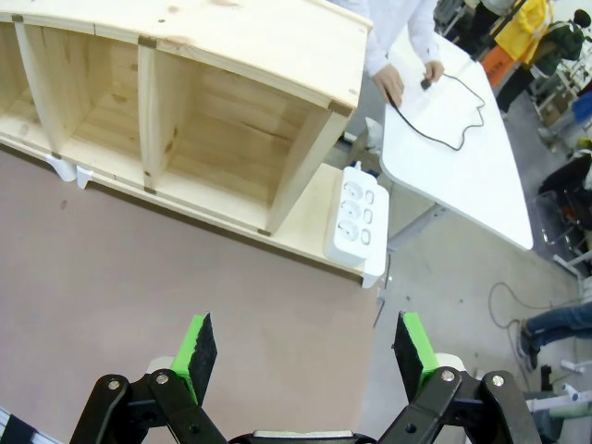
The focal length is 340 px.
Along the viewing direction, how far away is the spot at column 404, row 182 in mm? A rough figure will do.
Answer:
It's about 795 mm away.
Which is at a greater distance from the camera, the white power strip located at column 356, row 217 or the white side table located at column 472, row 177?
Answer:
The white side table is further away.
What is the distance between the white side table located at column 472, row 177 and the white power strip located at column 356, row 217, measured point to point in mm? A rough figure will do.
Answer:
About 578 mm apart.
Estimate depth: the spot at column 174, row 264. Measure in mm. A rough figure will do.
Answer:
The spot at column 174, row 264 sits about 507 mm away.
The spot at column 232, row 252 and the spot at column 388, row 103: which is further from the camera?
Answer:
The farther one is the spot at column 388, row 103.
Compute the depth of the spot at column 12, row 138 in camera coordinates. Measure in mm. A rough figure will do.
Answer:
Roughly 423 mm.
